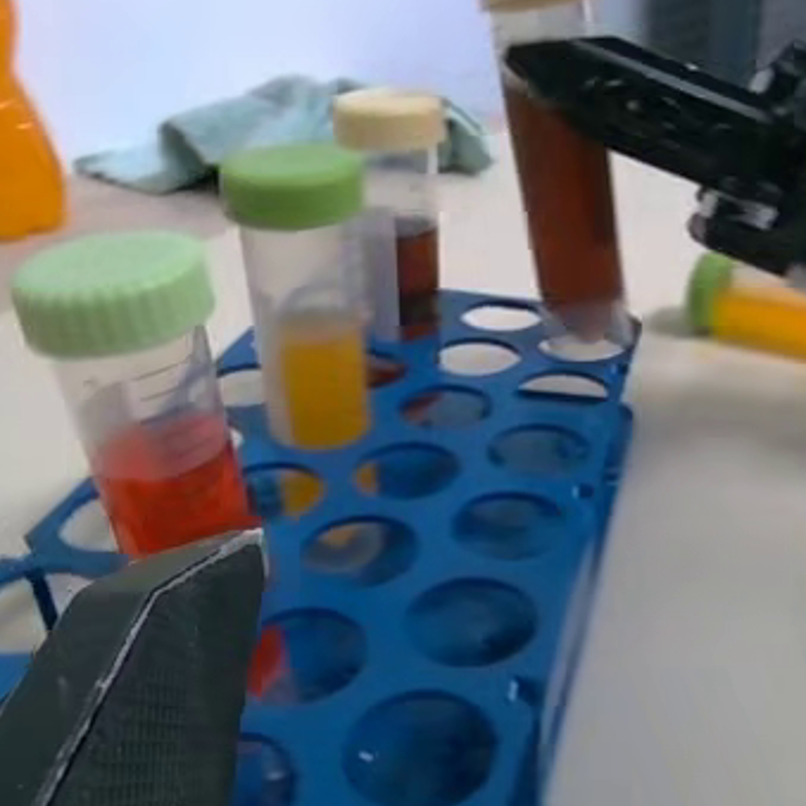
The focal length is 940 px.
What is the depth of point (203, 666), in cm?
8.4
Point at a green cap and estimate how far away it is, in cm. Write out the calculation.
Pixel: (112, 293)
Edges: (14, 310), (206, 278)
Size in pixels = √((206 − 14)² + (310 − 278)²) = 195 px
Actual size ≈ 3.4 cm
Distance from the camera = focal length × actual size ÷ size in pixels = 940 × 3.4 ÷ 195 = 16.4 cm
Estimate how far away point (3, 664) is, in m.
0.192
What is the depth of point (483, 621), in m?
0.203
